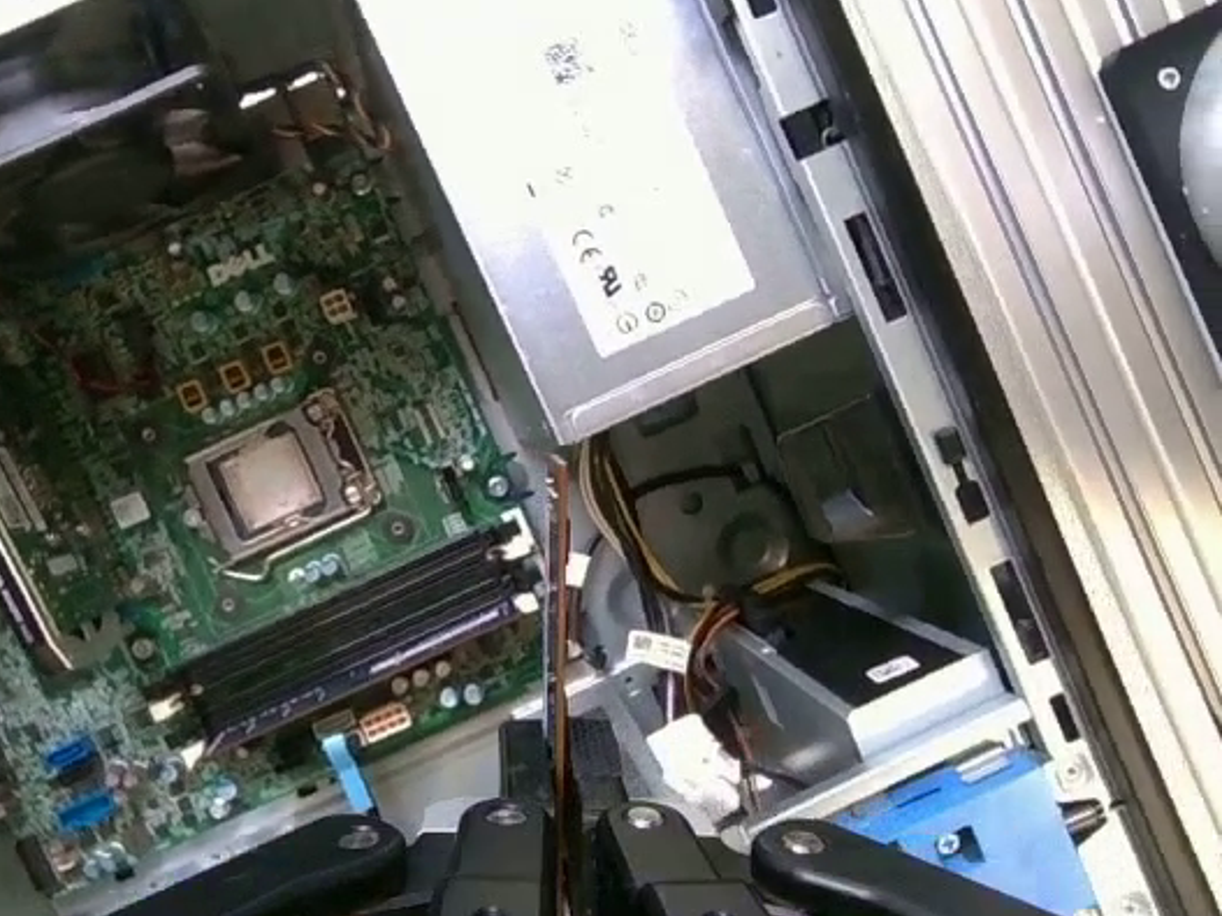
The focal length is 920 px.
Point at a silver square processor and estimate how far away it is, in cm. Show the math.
Location: (286, 481)
Opposite edges: (207, 521), (359, 445)
Span in the image = sqrt((359 - 207)^2 + (521 - 445)^2) = 170 px
Physical span ≈ 6.7 cm
Depth = focal length * physical span / span in the image = 920 * 6.7 / 170 = 36.3 cm
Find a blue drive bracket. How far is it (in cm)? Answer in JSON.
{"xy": [986, 822], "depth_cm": 22.4}
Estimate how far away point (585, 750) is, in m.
0.151
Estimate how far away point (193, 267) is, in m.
0.363
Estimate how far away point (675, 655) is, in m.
0.350
